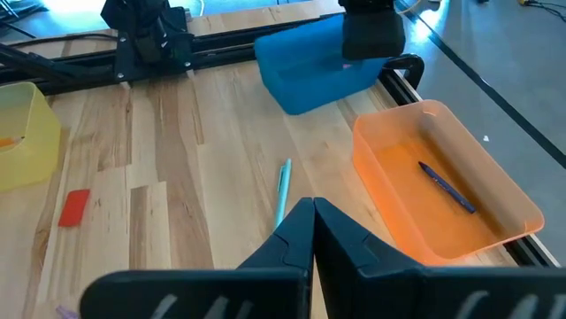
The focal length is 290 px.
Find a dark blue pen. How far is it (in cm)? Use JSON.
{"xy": [440, 182], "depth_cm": 36.9}
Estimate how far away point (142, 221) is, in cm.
34.0
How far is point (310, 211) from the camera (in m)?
0.091
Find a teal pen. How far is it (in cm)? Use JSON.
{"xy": [286, 168], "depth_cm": 38.2}
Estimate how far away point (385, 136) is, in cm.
39.6
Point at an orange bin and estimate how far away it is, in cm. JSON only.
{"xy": [411, 133], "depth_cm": 40.6}
